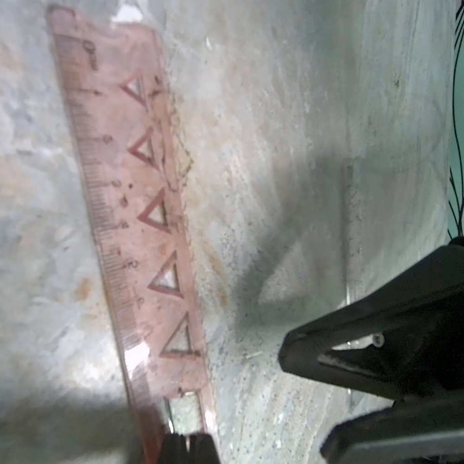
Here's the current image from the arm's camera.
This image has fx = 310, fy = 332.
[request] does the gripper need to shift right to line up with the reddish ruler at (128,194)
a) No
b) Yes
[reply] a
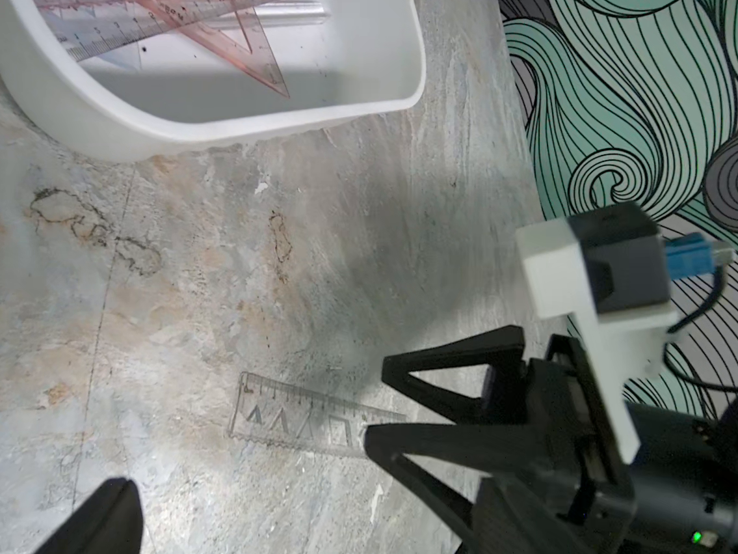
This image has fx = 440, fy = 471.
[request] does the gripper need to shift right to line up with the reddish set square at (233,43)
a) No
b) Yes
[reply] a
